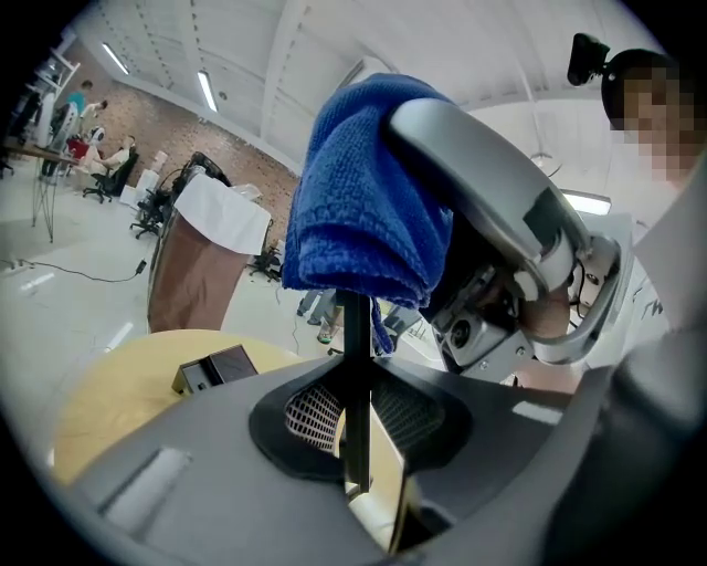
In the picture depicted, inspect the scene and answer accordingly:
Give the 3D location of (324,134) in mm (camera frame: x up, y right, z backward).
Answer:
(72, -16, -69)

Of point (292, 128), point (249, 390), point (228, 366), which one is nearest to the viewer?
point (249, 390)

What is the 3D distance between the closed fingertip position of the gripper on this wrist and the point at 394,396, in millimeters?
46

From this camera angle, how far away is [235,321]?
1574 mm

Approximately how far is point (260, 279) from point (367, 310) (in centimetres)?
333.0

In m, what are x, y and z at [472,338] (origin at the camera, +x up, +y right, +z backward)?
(-0.042, 0.077, -0.094)

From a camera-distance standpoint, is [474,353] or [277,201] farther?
[277,201]

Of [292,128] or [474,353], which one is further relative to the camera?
[292,128]

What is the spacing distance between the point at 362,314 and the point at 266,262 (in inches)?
146.38

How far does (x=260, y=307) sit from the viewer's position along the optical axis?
2.086 meters

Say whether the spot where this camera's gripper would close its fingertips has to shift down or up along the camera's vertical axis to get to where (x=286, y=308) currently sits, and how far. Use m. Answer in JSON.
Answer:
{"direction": "down", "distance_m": 0.469}

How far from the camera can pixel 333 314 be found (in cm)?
242.5

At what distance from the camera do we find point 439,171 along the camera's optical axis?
61 mm

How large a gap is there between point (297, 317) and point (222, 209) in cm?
214.9

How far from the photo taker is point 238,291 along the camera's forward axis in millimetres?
2097

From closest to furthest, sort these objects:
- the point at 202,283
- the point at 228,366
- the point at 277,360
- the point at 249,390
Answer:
the point at 249,390, the point at 228,366, the point at 277,360, the point at 202,283

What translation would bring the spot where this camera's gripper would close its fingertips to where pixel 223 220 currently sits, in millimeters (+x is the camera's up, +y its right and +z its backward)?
(286, -562, -459)

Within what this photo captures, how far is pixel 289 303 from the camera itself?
272.0 centimetres

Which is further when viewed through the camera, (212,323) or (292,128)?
(292,128)

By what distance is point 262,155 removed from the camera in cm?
313.4

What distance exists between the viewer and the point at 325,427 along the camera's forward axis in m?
0.066

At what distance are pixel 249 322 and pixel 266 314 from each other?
1.139ft

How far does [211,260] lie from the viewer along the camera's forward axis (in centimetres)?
62.6

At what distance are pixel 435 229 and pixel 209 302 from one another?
1.018 metres

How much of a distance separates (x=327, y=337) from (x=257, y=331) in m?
0.909

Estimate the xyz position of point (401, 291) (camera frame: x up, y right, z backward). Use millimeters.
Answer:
(-7, 21, -74)

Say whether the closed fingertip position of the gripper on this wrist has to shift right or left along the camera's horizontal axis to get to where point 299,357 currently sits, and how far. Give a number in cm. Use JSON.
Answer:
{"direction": "left", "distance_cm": 18.0}
